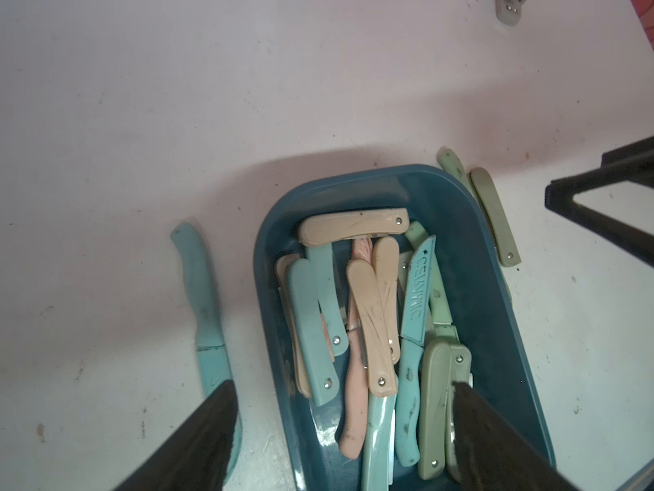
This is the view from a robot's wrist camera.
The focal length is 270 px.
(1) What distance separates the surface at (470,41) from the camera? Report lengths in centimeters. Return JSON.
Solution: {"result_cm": 30.6}
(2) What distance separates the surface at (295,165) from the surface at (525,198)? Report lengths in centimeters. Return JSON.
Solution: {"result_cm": 24.1}
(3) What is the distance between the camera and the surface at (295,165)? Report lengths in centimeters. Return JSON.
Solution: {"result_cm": 23.9}
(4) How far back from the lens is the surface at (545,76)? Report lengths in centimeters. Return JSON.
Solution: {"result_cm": 31.9}
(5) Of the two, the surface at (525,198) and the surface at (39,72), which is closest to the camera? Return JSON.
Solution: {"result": "surface at (39,72)"}
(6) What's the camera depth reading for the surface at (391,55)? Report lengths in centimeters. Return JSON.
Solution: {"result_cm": 28.0}
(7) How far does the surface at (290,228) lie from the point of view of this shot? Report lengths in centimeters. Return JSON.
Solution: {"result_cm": 21.4}
